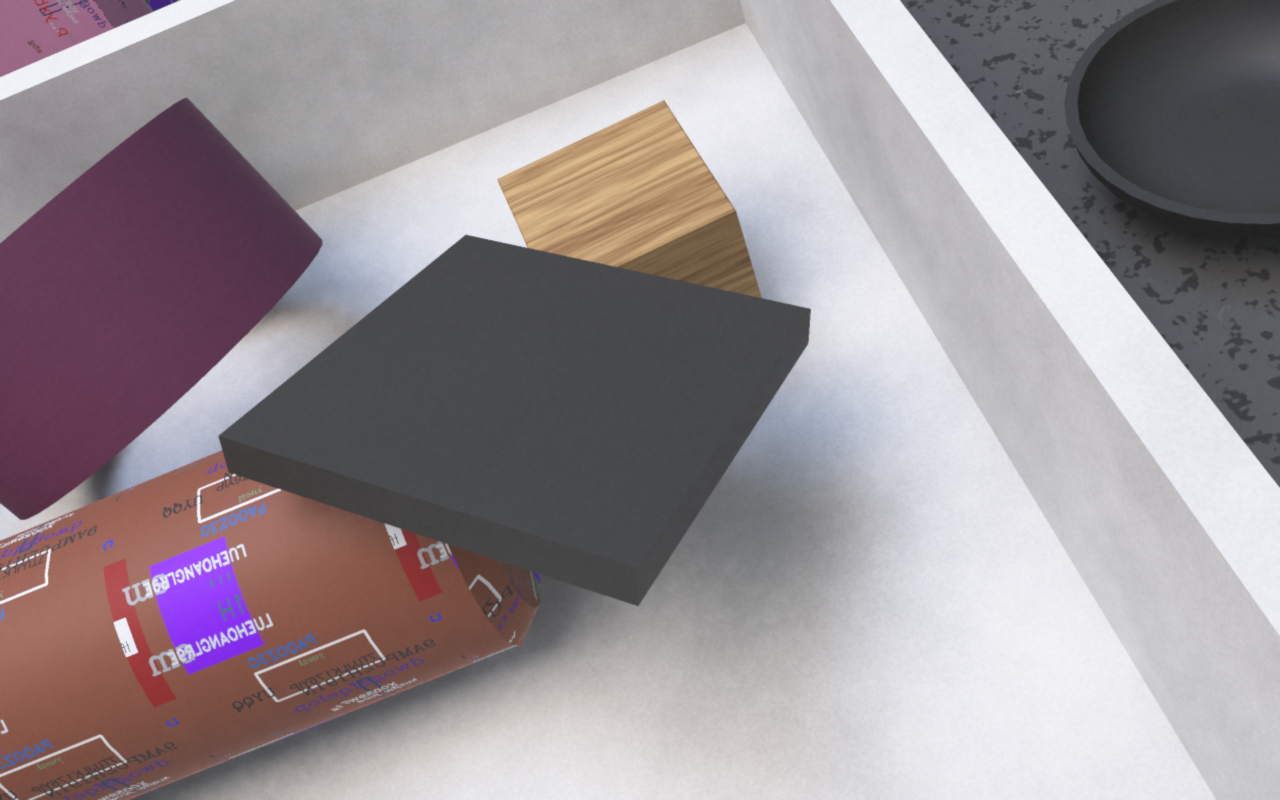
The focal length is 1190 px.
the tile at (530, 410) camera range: 8.5 inches.
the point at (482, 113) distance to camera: 14.9 inches.
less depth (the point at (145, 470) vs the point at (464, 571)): The point at (464, 571).
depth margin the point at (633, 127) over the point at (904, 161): 1.6 inches.
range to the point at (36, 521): 13.2 inches.
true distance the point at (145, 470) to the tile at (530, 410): 6.6 inches.
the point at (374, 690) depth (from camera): 9.5 inches.
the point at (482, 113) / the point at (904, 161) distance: 6.7 inches.
